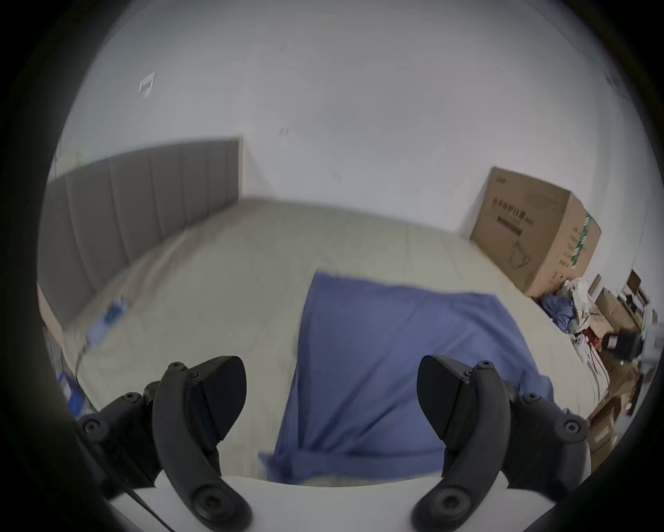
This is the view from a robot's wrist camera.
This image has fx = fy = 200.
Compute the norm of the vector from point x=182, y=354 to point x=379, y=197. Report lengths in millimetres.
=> About 1105 millimetres
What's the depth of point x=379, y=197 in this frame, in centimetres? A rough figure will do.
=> About 106 centimetres
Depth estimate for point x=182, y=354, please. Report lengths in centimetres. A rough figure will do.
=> About 25 centimetres
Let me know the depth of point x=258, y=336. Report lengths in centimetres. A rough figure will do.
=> About 32 centimetres
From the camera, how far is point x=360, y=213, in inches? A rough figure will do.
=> About 41 inches
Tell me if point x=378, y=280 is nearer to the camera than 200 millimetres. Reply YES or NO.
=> NO
